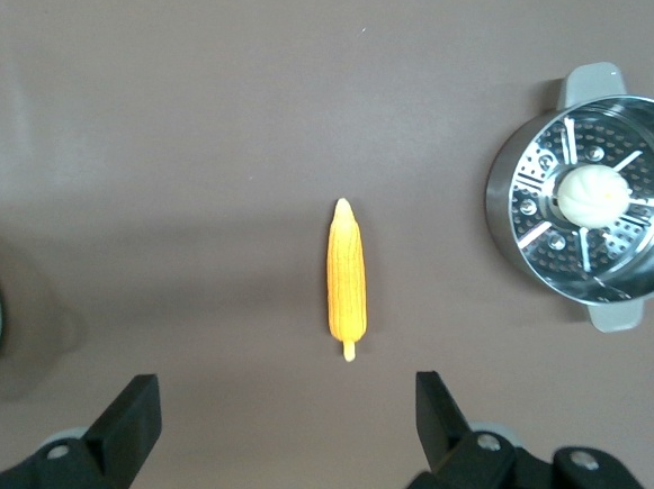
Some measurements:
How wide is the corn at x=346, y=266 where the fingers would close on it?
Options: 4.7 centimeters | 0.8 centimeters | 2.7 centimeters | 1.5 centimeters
4.7 centimeters
